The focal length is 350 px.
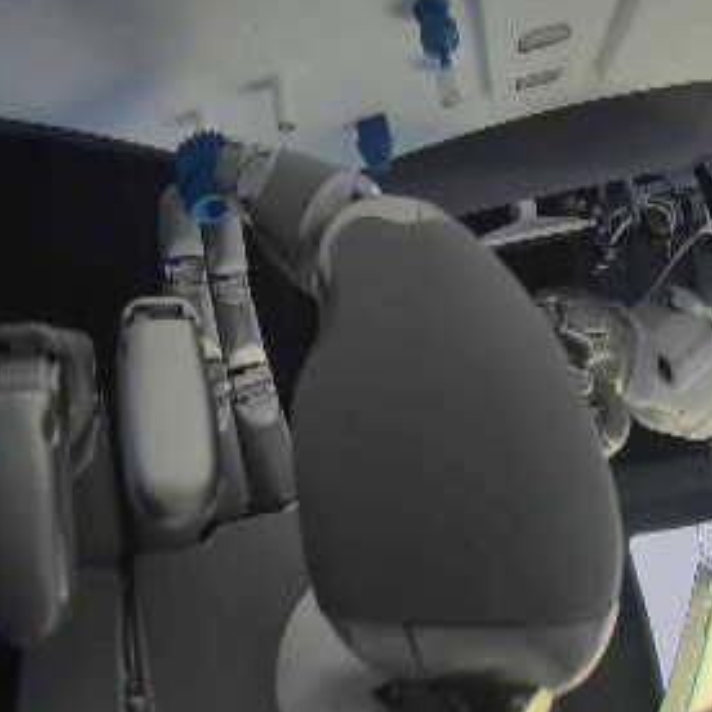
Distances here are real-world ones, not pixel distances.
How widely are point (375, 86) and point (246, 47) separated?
0.229 ft

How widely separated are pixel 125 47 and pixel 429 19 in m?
0.105

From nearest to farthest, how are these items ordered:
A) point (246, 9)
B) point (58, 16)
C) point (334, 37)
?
point (58, 16) → point (246, 9) → point (334, 37)

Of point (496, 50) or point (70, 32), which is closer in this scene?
point (70, 32)

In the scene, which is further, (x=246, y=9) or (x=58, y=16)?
(x=246, y=9)

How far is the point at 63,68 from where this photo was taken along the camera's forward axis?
0.073m

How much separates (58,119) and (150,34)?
0.063m

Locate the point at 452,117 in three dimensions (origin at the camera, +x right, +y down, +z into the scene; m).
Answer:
(0.064, -0.119, 0.196)

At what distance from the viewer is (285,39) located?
10.2cm

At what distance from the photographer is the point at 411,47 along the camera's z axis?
122 millimetres

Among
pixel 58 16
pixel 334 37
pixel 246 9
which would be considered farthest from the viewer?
pixel 334 37

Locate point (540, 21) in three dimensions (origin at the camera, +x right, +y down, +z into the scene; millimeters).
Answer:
(75, -98, 99)

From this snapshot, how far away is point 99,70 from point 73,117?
3.4 centimetres

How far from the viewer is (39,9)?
4.8 centimetres

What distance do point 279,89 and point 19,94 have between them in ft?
0.358

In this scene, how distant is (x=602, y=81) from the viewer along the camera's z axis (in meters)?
0.151

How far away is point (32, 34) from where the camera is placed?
0.054m

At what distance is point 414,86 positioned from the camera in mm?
154

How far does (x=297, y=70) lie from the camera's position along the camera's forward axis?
12.3 cm

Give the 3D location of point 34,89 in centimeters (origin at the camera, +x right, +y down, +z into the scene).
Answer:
(-11.4, -7.5, 7.4)

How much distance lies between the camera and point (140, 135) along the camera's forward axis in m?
0.134
